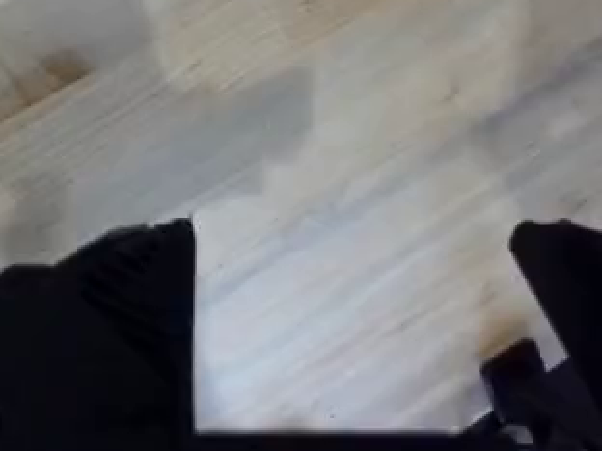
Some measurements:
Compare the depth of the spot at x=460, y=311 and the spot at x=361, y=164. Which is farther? The spot at x=460, y=311
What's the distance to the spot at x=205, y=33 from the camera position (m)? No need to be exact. About 0.38 m
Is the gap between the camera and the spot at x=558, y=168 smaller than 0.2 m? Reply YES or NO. NO
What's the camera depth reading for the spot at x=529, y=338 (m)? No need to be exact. About 0.55 m
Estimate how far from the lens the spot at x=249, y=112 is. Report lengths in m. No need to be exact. About 0.41 m
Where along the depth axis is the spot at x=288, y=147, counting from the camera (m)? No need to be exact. About 0.42 m
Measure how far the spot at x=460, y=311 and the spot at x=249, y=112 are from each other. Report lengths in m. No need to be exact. About 0.22 m
